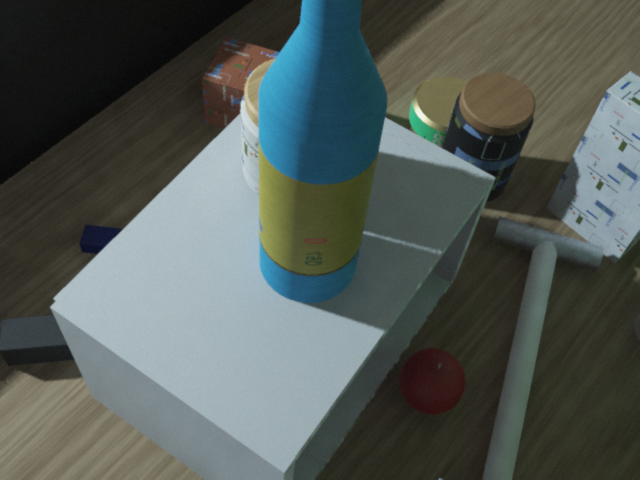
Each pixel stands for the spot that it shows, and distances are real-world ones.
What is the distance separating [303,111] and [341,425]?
0.371 meters

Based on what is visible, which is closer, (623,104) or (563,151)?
(623,104)

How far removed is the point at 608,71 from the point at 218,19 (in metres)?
0.501

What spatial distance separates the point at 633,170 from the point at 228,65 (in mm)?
429

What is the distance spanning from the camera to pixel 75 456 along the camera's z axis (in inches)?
28.03

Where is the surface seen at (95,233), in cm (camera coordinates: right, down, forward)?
(-22.7, -0.7, 81.8)

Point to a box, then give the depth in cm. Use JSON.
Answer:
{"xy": [606, 174], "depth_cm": 79.2}

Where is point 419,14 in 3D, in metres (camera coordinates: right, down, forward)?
(0.129, -0.291, 1.046)

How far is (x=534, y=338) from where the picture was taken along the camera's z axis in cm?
77.5

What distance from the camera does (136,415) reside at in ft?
2.252

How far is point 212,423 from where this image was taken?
0.558 meters

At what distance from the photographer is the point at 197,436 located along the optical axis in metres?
0.611

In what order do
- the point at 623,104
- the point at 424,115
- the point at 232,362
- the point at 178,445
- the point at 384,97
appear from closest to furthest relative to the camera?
the point at 384,97 < the point at 232,362 < the point at 178,445 < the point at 623,104 < the point at 424,115

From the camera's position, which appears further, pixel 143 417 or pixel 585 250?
pixel 585 250

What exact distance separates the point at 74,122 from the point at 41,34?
0.142 m

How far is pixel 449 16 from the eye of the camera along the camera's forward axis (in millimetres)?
1047

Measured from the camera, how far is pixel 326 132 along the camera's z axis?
45.0 cm

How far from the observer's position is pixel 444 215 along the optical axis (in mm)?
662
